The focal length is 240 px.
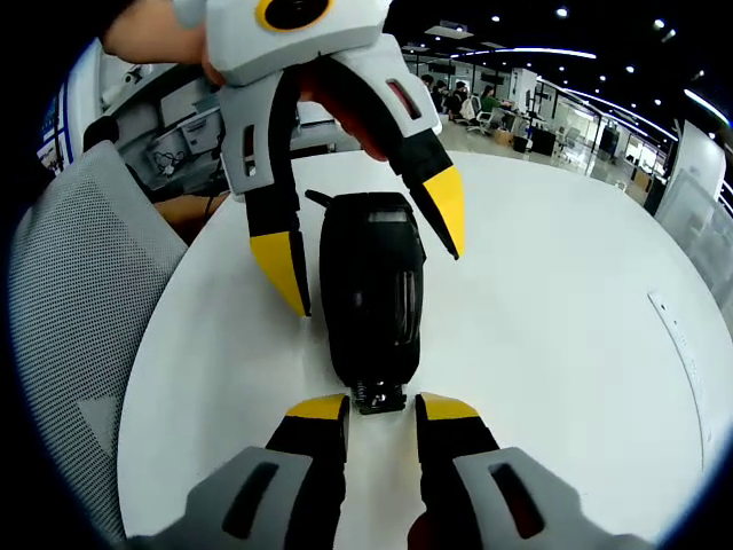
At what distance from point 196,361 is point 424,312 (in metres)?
0.172

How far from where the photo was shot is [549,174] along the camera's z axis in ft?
1.352

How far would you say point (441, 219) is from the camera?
0.376 feet

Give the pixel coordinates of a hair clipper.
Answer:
[369,287]

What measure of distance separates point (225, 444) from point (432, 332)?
151 millimetres

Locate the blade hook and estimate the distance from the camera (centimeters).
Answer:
(378, 395), 11.3 centimeters

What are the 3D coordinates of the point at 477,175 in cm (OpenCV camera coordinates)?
(16.9, -17.5, 35.3)

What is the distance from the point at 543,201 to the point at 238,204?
0.468 metres

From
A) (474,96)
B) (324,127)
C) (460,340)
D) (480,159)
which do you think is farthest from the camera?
(474,96)

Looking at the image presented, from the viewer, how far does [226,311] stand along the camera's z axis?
0.170 metres

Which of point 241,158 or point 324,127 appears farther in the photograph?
point 324,127

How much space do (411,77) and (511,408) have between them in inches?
7.34

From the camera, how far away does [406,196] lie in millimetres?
293

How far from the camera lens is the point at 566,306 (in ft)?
0.535

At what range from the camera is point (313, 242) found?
0.228 m

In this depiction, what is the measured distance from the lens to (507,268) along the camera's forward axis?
0.197 m

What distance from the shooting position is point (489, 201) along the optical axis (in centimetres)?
28.9

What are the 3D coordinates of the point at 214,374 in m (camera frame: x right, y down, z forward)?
(-0.110, 0.063, 0.131)
